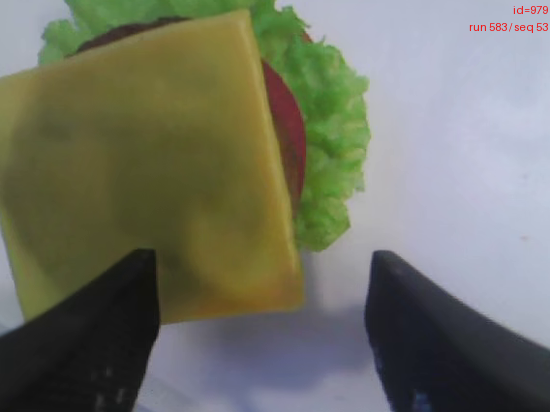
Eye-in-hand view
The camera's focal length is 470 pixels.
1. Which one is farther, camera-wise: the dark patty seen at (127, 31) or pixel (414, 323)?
the dark patty seen at (127, 31)
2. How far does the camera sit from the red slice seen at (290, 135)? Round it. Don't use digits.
five inches
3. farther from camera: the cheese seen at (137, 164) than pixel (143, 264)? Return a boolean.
true
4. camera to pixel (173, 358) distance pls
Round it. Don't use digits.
seven inches
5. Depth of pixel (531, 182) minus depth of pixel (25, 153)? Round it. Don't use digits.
one inch
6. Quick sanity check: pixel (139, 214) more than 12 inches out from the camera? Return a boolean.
false
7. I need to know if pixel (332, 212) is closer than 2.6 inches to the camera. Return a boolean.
false
